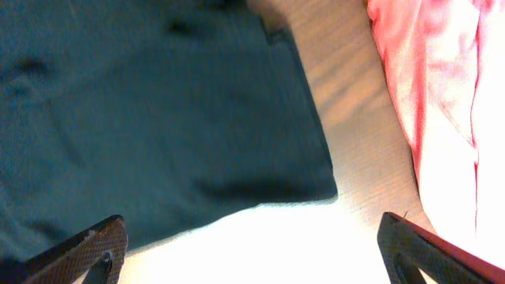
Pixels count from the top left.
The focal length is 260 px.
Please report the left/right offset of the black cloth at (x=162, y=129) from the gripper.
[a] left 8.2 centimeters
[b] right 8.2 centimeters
a

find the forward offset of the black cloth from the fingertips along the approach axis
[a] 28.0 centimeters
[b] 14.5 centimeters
b

